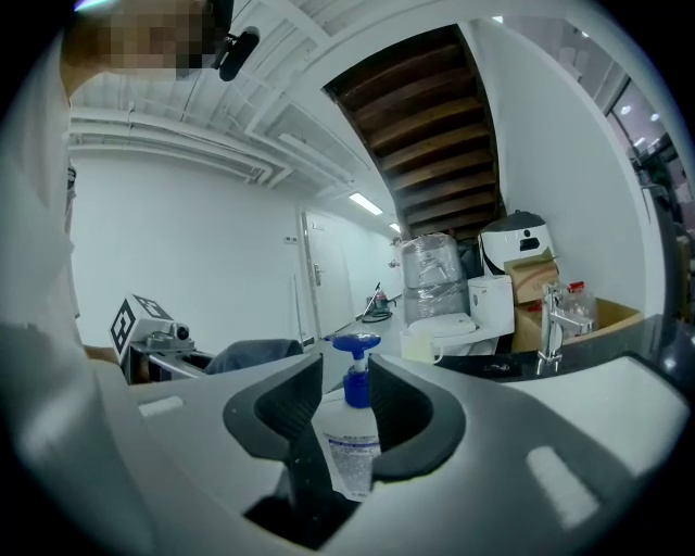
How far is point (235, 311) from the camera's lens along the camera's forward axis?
58.79 inches

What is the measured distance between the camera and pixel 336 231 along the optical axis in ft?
9.719

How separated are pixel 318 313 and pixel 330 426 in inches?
84.55

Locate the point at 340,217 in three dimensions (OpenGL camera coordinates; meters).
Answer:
(-0.068, 1.101, -3.170)

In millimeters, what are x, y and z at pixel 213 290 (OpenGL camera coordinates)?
(-1272, -170, -1356)

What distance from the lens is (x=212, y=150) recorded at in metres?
1.179

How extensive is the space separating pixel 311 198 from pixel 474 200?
7.893 ft

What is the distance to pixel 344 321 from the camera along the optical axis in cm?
276.2

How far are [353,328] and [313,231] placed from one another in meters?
1.703

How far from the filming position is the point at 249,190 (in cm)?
177.4

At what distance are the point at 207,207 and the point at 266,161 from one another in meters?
0.880

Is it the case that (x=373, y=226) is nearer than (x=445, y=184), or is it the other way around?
(x=445, y=184)

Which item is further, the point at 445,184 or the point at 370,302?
the point at 370,302

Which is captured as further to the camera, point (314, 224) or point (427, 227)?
point (314, 224)

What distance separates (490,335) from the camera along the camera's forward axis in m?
0.722

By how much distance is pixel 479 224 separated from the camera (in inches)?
71.99

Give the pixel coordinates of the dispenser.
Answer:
(350, 433)

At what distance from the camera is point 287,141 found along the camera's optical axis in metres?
1.393
